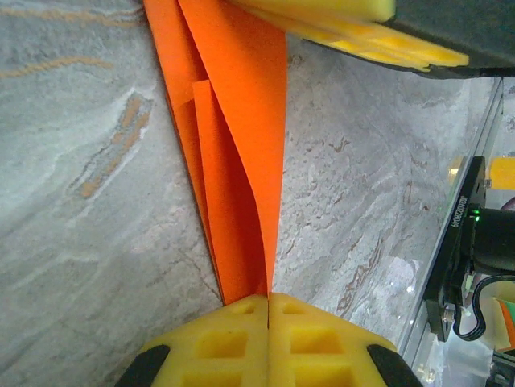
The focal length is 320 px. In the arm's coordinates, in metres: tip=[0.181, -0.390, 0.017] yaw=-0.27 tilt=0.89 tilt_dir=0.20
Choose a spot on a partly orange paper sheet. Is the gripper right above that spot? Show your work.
Partly orange paper sheet: pixel (222, 56)
Going straight down, the gripper lands at: (252, 307)
Gap right in the picture ≈ -0.015 m
Gap up in the picture ≈ 0.069 m
Picture right, in the arm's axes = (cos(yaw), sin(yaw)) = (cos(-0.27), sin(-0.27)) = (0.964, -0.267)
Picture up, in the arm's axes = (-sin(yaw), cos(yaw)) = (0.267, 0.964)
Move = gap right · picture right + gap up · picture up = -0.015 · (0.964, -0.267) + 0.069 · (0.267, 0.964) = (0.004, 0.071) m
New position = tip + move = (0.181, -0.390) + (0.004, 0.071) = (0.185, -0.319) m
Distance to move = √(0.004² + 0.071²) = 0.071 m
Lined up (within 0.02 m)? 0.071 ≥ 0.02, so no
